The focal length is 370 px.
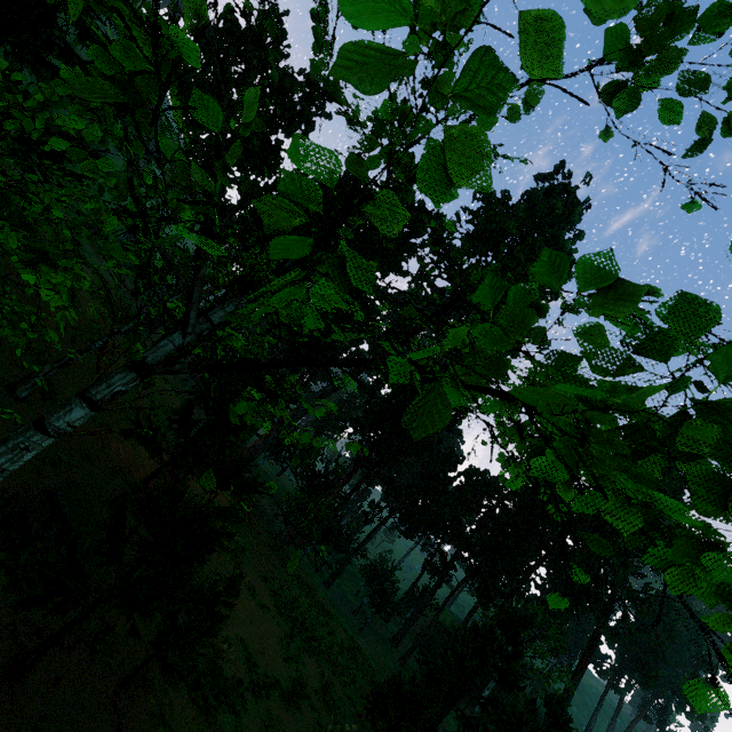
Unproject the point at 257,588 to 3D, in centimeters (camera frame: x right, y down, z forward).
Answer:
(-670, 1378, 2267)

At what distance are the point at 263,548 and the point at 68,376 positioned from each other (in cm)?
1691

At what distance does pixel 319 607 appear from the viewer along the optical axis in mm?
27891

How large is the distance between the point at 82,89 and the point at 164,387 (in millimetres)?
29270

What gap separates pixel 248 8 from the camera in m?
6.06

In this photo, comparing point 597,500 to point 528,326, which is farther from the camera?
point 528,326

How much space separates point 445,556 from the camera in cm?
4609

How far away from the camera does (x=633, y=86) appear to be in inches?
124

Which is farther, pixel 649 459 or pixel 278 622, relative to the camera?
pixel 278 622

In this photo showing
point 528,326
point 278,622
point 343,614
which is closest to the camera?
point 528,326

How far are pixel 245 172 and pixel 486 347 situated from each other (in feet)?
159

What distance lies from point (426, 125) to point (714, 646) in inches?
194

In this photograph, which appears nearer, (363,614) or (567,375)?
(567,375)

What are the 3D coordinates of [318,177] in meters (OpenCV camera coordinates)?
(-0.20, -0.79, 1.54)

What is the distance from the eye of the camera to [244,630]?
17.4 m

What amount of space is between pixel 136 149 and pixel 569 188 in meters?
53.6

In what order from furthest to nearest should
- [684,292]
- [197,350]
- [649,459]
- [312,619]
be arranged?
[312,619], [197,350], [649,459], [684,292]

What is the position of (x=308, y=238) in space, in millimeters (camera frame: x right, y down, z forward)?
(-305, -673, 1932)

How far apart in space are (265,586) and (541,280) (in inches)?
1073

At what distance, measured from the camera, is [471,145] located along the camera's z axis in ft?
3.68

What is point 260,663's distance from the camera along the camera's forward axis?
16516 mm

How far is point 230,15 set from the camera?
236 inches

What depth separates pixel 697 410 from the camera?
6.58 ft
